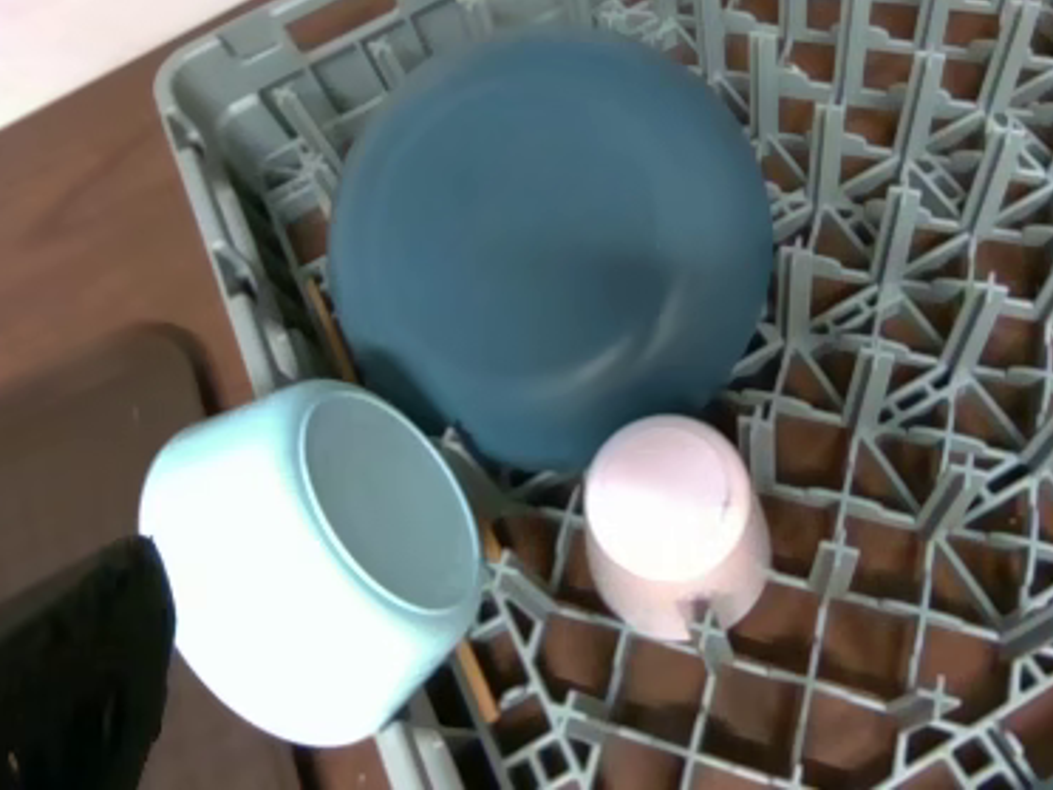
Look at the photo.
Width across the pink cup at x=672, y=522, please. 6.1 centimeters
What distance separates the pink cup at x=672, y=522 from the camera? 30.6 centimeters
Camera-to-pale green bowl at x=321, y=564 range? 25.9 centimeters
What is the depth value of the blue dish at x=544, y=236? 36.1 centimeters
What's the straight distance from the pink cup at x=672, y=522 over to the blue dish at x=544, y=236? 12.1 centimeters
